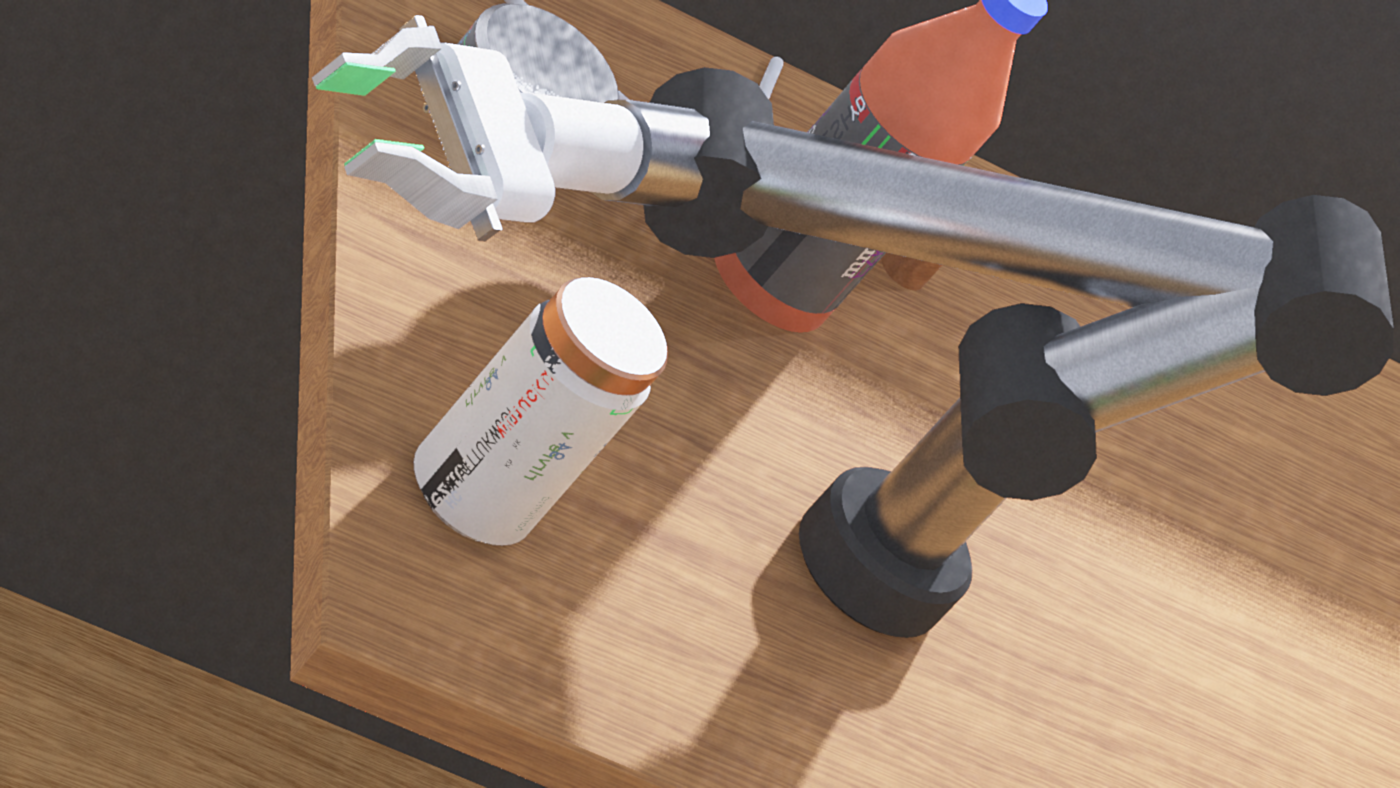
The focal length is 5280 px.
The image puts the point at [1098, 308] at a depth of 2.84 m.
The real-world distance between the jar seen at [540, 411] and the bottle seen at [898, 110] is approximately 0.32 m.
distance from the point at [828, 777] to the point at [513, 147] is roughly 0.32 m
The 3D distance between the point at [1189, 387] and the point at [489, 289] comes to 0.34 m.
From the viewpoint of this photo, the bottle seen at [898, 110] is 2.57 m away.
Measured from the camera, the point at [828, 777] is 2.44 m away.
